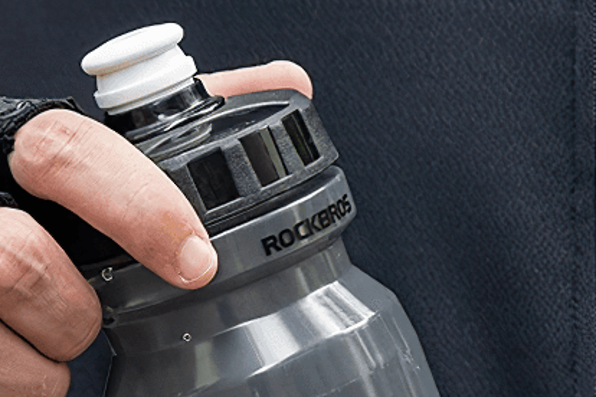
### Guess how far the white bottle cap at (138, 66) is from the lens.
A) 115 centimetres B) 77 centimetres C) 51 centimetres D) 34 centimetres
C

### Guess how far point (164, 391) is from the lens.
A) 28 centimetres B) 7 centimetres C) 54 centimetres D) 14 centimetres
C

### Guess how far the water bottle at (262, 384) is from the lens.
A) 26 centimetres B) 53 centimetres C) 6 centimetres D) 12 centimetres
B

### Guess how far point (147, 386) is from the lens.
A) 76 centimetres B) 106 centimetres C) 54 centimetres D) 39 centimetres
C

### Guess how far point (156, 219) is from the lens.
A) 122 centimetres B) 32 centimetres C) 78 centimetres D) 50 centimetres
D

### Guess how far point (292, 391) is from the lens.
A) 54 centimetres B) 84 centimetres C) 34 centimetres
A

